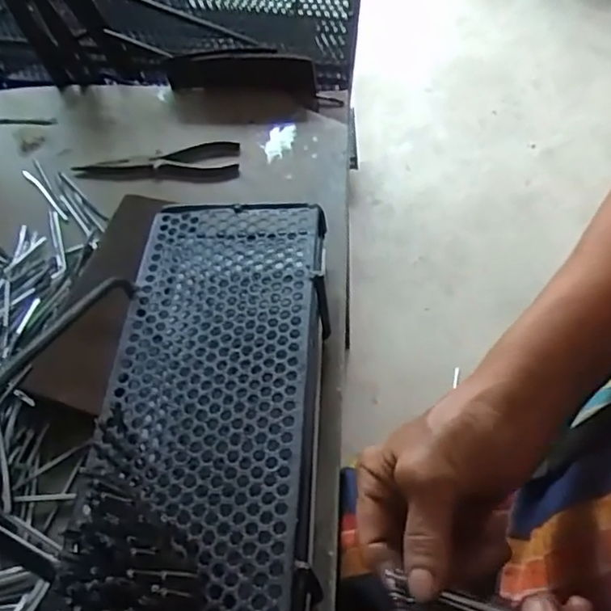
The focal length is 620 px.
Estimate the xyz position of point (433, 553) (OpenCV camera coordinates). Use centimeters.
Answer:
(6.0, 11.7, 29.3)

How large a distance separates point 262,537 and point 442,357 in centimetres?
81.4

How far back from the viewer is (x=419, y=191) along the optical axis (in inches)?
53.37

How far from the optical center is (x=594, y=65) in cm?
163.1

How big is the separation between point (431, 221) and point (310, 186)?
0.677m

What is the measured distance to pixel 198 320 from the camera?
486 mm

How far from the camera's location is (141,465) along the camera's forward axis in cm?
41.3

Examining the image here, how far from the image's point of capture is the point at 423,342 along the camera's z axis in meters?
1.152

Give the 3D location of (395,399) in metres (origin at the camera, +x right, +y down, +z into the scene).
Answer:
(0.161, 0.168, 1.111)

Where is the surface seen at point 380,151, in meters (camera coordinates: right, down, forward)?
(0.171, -0.353, 1.428)

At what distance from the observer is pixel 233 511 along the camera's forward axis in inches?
15.29

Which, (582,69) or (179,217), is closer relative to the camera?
(179,217)

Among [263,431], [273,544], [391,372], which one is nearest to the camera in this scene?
[273,544]

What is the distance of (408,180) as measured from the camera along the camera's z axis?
138.2cm

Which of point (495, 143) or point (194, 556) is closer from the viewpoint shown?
point (194, 556)

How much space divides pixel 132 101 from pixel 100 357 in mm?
391

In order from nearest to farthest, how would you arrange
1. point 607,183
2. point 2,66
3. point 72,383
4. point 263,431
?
point 263,431 < point 72,383 < point 2,66 < point 607,183

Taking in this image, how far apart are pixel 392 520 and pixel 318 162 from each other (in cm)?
46.0

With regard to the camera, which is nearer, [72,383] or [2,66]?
[72,383]

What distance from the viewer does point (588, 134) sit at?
1468 millimetres

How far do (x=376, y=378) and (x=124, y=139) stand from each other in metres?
0.608

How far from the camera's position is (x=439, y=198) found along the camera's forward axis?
1346mm

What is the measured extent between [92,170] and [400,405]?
660mm
